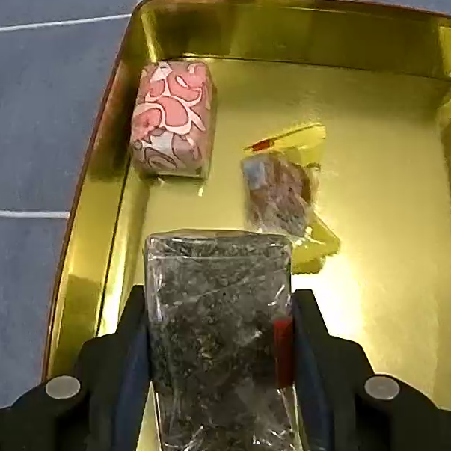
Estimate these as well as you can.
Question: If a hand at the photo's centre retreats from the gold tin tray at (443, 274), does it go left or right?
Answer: left

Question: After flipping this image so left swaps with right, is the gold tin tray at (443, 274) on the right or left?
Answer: left

